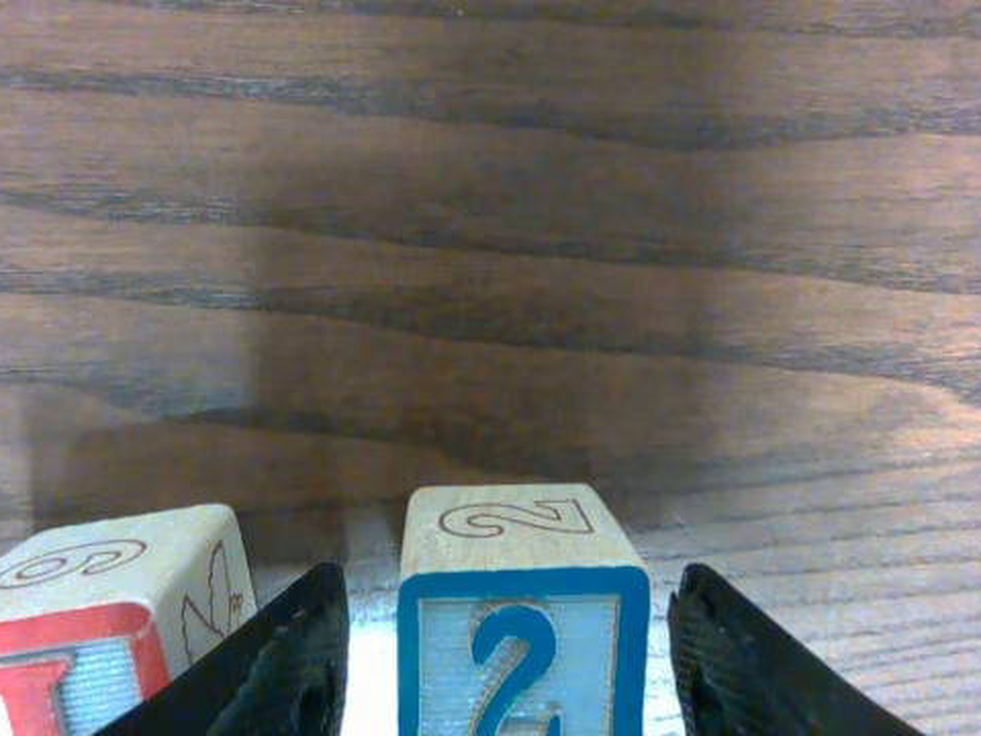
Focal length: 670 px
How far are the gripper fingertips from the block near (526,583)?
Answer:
2.1 centimeters
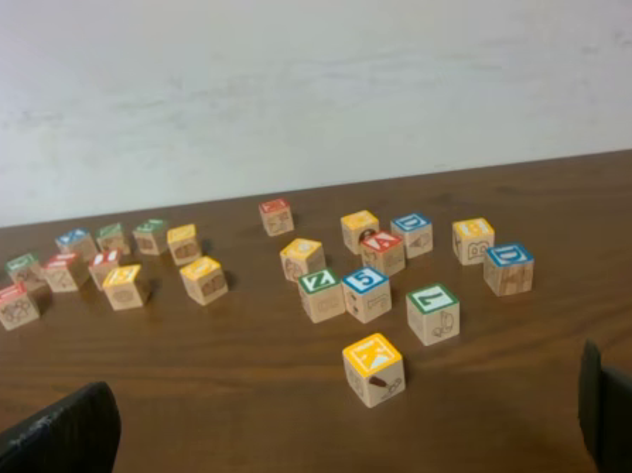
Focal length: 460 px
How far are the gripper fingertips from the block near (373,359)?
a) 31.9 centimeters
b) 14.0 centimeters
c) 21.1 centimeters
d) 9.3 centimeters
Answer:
c
